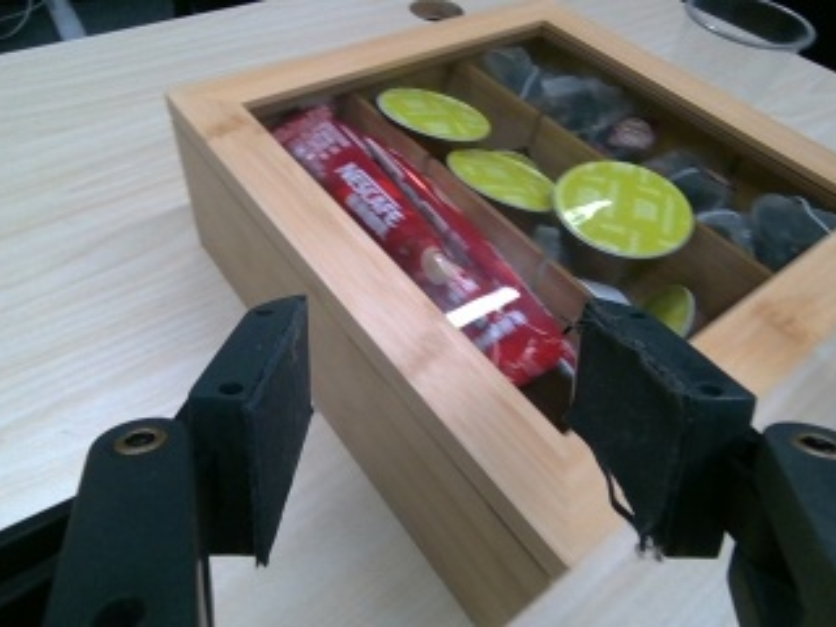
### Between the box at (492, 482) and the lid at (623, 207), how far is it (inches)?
It comes to 5.2 inches.

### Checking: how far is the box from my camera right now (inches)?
Approximately 5.5 inches.

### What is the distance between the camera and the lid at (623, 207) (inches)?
Roughly 8.6 inches.

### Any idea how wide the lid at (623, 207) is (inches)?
roughly 2.1 inches

